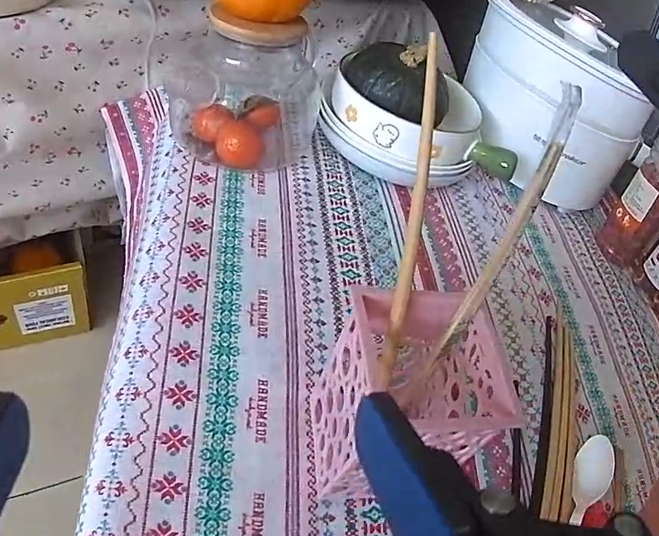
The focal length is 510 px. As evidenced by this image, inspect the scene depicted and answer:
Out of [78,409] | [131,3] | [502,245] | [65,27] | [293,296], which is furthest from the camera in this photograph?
[78,409]

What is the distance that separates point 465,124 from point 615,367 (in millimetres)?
265

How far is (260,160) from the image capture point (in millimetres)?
437

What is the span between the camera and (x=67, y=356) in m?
0.586

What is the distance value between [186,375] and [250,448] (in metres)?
0.058

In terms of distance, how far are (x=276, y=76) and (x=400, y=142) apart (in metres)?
0.119

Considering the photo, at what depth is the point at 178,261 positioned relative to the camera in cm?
34.0

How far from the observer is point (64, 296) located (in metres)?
0.545

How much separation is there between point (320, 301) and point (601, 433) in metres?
0.253

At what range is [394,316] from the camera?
24.0 centimetres

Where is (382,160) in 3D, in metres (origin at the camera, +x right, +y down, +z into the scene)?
(0.049, -0.094, 0.443)

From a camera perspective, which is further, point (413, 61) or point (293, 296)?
point (413, 61)

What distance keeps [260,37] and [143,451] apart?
30.3 cm

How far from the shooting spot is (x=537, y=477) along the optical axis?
0.305 metres

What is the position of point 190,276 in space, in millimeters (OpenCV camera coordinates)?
(-94, 6, 336)

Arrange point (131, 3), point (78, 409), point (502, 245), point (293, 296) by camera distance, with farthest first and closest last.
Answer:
point (78, 409) → point (131, 3) → point (293, 296) → point (502, 245)

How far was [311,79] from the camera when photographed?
44.7cm

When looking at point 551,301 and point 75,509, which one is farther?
point 75,509

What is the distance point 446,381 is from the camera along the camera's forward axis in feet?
0.901

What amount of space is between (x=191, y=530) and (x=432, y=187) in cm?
38.0

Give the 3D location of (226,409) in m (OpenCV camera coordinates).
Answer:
(-0.057, 0.081, 0.279)

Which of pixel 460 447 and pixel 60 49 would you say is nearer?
pixel 460 447

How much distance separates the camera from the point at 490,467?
30.5 centimetres
